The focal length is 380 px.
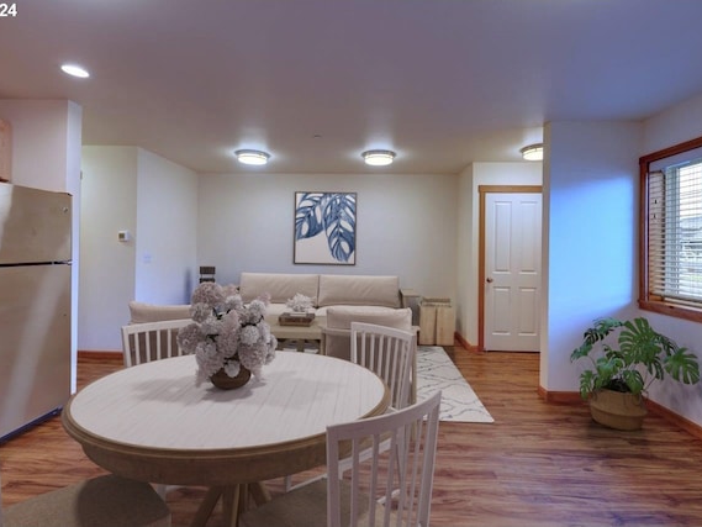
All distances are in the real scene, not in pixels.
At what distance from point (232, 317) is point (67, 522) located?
0.75m

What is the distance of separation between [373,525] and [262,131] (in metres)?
3.38

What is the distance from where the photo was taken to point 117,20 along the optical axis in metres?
1.88

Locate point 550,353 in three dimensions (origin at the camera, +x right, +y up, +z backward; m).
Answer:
(1.72, -0.77, -3.25)

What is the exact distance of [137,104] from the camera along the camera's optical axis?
295 centimetres

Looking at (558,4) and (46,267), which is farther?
(46,267)

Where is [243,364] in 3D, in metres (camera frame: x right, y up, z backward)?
(-0.40, -0.37, -1.40)

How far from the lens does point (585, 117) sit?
3.14m

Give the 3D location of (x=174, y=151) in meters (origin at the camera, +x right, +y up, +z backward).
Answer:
(-2.03, 1.29, -4.39)

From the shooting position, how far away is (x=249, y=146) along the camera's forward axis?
4.14m

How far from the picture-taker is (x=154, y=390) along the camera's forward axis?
1.44m

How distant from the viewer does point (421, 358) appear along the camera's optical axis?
4408 mm

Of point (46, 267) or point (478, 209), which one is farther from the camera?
point (478, 209)

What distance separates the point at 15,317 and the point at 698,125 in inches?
190

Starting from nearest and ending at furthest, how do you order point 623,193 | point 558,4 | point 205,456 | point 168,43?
point 205,456 < point 558,4 < point 168,43 < point 623,193

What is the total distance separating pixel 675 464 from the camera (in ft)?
7.48

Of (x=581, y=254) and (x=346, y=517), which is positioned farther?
(x=581, y=254)

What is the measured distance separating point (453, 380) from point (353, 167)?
9.79 ft

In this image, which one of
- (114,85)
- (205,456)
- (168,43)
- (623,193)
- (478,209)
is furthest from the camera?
(478,209)

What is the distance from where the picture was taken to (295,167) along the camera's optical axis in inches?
204

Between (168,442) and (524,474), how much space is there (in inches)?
79.4

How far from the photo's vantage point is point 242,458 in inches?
39.7

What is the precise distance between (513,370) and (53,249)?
4.31 meters
